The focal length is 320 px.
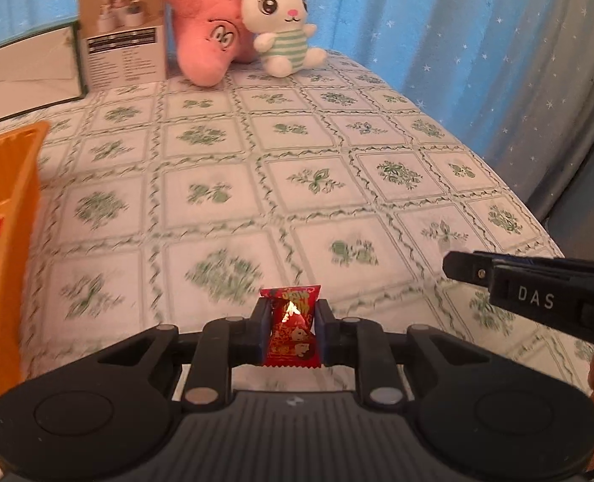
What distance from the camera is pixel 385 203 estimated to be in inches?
11.57

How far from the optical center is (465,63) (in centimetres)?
65.1

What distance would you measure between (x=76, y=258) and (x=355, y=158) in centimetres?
29.0

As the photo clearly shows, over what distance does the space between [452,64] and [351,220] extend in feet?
2.28

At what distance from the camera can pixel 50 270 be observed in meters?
0.19

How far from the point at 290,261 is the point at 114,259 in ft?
0.44

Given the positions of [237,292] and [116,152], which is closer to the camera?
[237,292]

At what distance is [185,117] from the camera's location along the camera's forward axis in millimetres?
344

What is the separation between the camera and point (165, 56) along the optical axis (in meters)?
0.40

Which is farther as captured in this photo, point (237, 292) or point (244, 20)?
point (244, 20)

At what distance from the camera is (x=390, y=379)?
6.7 cm

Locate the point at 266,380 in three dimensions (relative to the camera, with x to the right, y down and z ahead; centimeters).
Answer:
(-1.8, 8.4, 17.5)

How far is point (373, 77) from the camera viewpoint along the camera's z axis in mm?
526

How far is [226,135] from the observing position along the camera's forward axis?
1.063ft

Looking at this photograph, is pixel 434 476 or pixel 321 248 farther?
pixel 321 248

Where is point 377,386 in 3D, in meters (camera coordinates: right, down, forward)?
(0.018, 0.033, 0.064)

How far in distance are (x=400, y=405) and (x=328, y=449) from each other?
0.064 ft

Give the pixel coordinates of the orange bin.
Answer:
(14, 198)

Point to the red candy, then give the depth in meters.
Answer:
(292, 329), 0.133 meters
